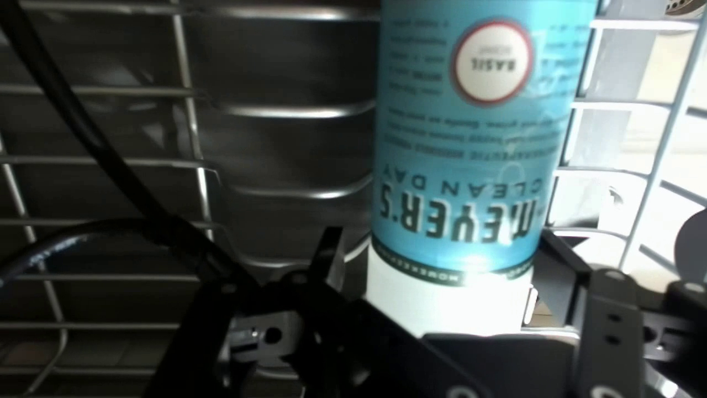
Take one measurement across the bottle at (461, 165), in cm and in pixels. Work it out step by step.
Actual span ≈ 5.8 cm
Opposite edges: (374, 160), (554, 171)
Span in the image = sqrt((554 - 374)^2 + (171 - 160)^2) = 180 px
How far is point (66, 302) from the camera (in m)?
0.212
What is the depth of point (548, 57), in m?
0.108
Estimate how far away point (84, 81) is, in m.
0.171
